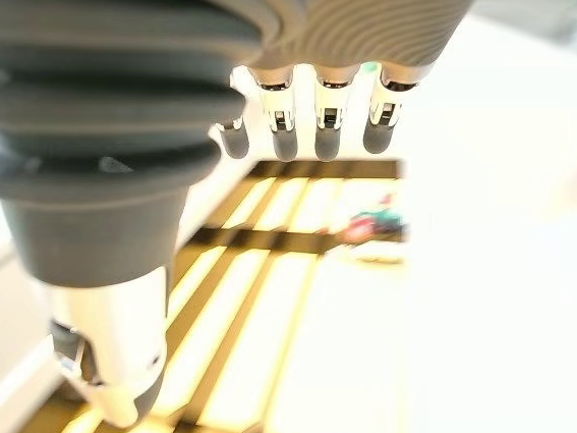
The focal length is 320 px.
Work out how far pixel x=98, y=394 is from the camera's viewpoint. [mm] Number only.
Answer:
71
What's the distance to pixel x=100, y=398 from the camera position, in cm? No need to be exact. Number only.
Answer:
7
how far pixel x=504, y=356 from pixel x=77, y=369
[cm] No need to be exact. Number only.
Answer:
28
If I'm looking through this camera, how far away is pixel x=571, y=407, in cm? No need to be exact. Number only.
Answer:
20
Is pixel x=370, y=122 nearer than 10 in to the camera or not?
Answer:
Yep
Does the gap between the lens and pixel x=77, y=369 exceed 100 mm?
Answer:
Nope
